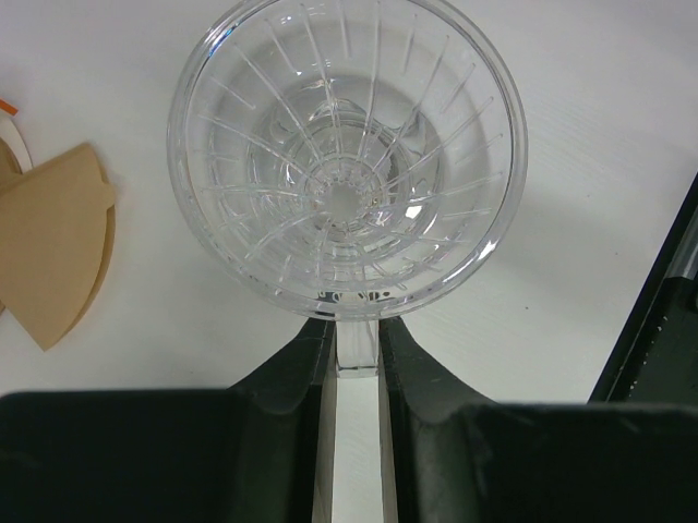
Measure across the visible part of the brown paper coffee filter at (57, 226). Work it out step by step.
True size ≈ 13.6 cm
Endpoints: (57, 158), (57, 341)
Size in pixels = 341 - 158 = 183 px
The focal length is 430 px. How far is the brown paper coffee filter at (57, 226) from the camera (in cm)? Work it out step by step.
Distance = focal length · true size / size in pixels = 430 · 13.6 / 183 = 32.0 cm
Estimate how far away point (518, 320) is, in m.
0.35
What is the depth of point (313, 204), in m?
0.15
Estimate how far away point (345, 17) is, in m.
0.13
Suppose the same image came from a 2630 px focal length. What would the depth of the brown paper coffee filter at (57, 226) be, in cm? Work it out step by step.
Distance = focal length · true size / size in pixels = 2630 · 13.6 / 183 = 195.5 cm
